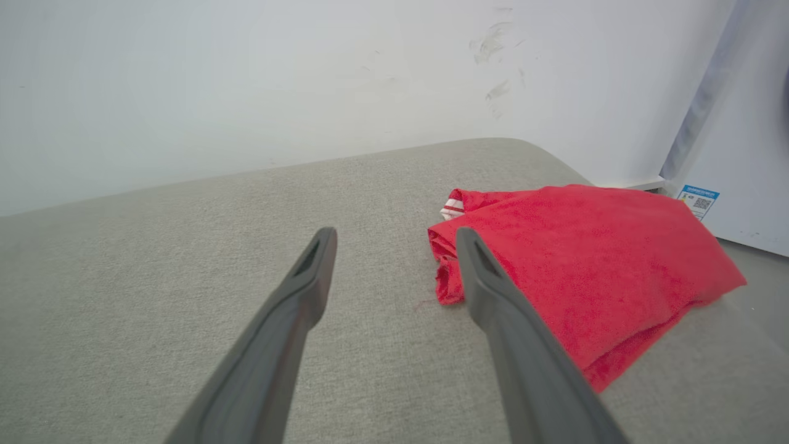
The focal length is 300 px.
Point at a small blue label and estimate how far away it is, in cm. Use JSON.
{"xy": [698, 198], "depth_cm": 67.8}
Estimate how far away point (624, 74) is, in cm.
61.5
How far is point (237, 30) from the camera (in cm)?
48.9
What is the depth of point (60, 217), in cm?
39.8
